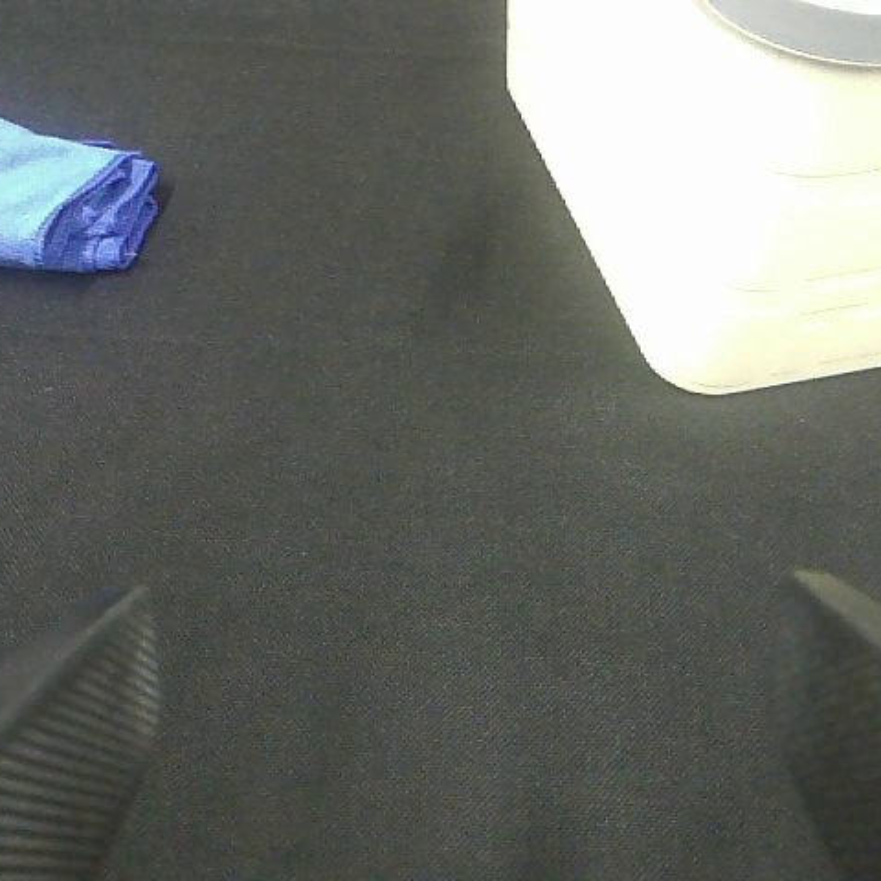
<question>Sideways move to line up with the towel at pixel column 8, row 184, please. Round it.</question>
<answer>Close to 22 centimeters left.</answer>
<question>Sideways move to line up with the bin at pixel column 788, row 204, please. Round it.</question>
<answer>Close to 13 centimeters right.</answer>
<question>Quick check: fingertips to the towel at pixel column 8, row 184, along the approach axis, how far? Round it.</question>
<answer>The towel at pixel column 8, row 184 is 39 centimeters ahead.</answer>
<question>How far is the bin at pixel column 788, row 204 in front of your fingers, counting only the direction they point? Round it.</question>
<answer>I'd say 25 centimeters.</answer>
